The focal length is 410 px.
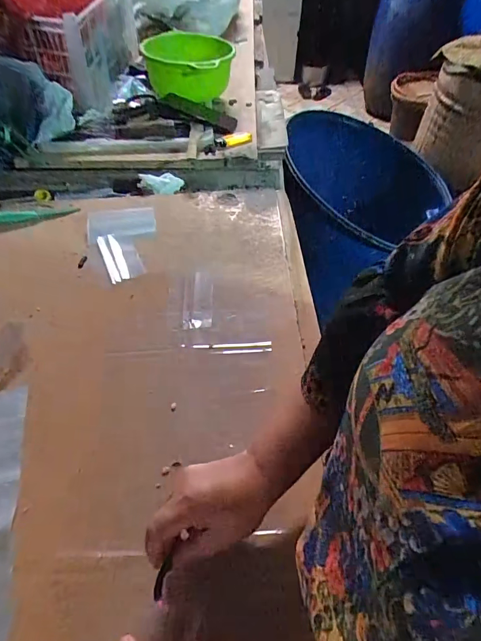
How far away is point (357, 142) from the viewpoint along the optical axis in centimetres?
120.0

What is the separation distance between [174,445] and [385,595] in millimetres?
307

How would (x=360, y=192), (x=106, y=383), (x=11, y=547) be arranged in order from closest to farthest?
(x=11, y=547), (x=106, y=383), (x=360, y=192)

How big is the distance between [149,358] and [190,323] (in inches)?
2.87

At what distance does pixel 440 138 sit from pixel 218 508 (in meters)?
1.826

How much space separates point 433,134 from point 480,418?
6.113 ft

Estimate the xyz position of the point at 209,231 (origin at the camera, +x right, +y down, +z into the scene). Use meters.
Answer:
(-0.052, -0.151, 0.689)

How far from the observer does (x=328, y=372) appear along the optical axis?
0.338m

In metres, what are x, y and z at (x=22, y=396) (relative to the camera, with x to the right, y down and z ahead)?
(-0.264, 0.091, 0.490)

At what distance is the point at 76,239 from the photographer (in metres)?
0.687

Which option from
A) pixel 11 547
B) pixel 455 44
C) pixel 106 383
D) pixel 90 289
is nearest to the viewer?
pixel 11 547

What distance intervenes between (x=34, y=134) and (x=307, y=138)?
72.7cm

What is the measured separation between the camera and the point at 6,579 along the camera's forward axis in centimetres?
36.1

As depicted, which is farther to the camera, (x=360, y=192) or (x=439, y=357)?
(x=360, y=192)

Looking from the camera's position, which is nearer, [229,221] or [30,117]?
[229,221]

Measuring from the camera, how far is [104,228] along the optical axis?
696 mm

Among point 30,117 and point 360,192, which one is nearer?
point 30,117

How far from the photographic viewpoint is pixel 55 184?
0.784 m

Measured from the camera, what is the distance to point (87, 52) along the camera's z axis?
836mm

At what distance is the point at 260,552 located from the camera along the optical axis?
374 mm

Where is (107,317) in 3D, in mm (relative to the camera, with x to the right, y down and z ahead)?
(-187, -4, 569)

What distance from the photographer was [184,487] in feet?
1.080

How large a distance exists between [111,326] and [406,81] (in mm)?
2500
